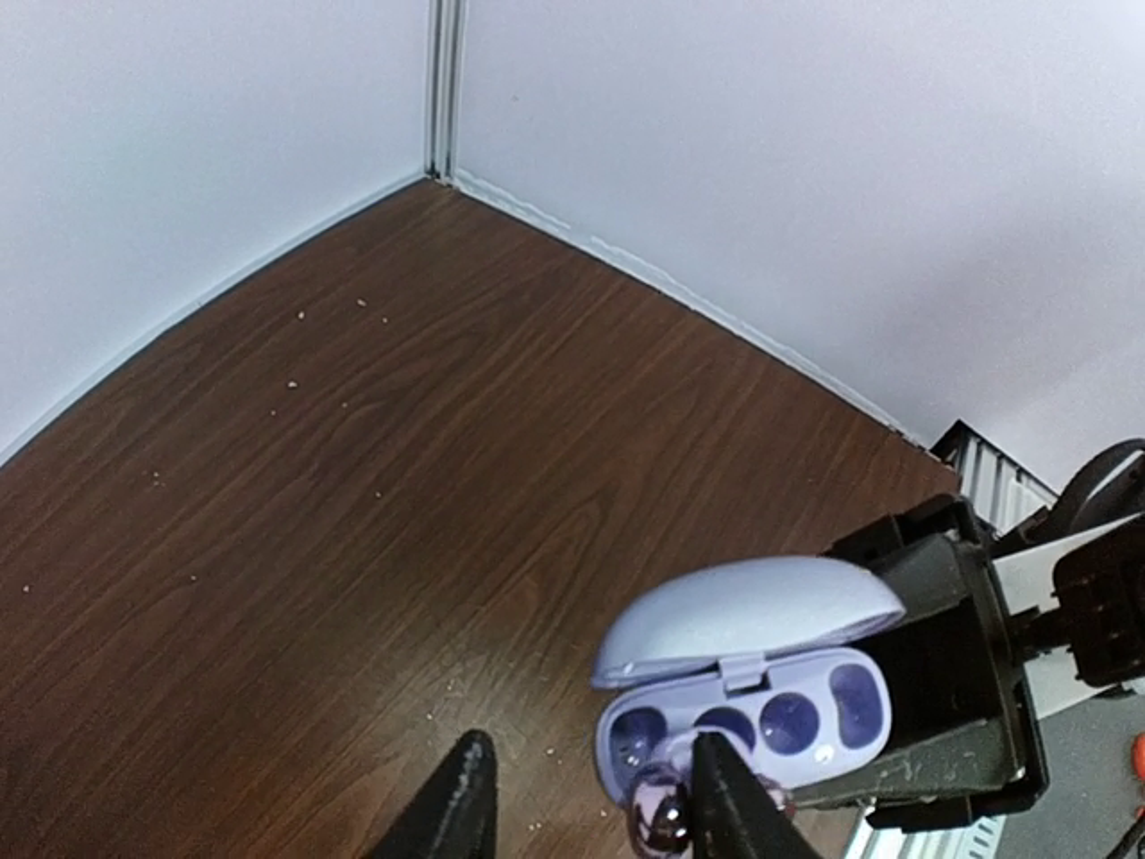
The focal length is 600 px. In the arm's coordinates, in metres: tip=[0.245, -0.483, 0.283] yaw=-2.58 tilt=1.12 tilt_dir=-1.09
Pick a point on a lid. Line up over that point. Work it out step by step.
Lid: at (764, 607)
Going straight down, the gripper lands at: (583, 771)
Gap right in the picture ≈ 0.027 m
Gap up in the picture ≈ 0.024 m
Picture right, in the arm's axes = (cos(yaw), sin(yaw)) = (cos(-2.58), sin(-2.58)) = (-0.846, -0.533)
Picture up, in the arm's axes = (-sin(yaw), cos(yaw)) = (0.533, -0.846)
Move = gap right * picture right + gap up * picture up = 0.027 * (-0.846, -0.533) + 0.024 * (0.533, -0.846) = (-0.010, -0.035) m
Target = tip + move = (0.245, -0.483) + (-0.010, -0.035) = (0.235, -0.518) m
Distance to move = sqrt((-0.010)^2 + (-0.035)^2) = 0.036 m
Lined up before the move (within 0.02 m)? 0.036 >= 0.02, so no
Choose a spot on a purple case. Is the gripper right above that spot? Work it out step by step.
Purple case: at (734, 652)
Going straight down, the gripper lands at: (583, 771)
Gap right in the picture ≈ 0.022 m
Gap up in the picture ≈ 0.017 m
Picture right, in the arm's axes = (cos(yaw), sin(yaw)) = (cos(-2.58), sin(-2.58)) = (-0.846, -0.533)
Picture up, in the arm's axes = (-sin(yaw), cos(yaw)) = (0.533, -0.846)
Move = gap right * picture right + gap up * picture up = 0.022 * (-0.846, -0.533) + 0.017 * (0.533, -0.846) = (-0.010, -0.026) m
Target = tip + move = (0.245, -0.483) + (-0.010, -0.026) = (0.235, -0.509) m
Distance to move = sqrt((-0.010)^2 + (-0.026)^2) = 0.028 m
Lined up (within 0.02 m)? 0.028 >= 0.02, so no
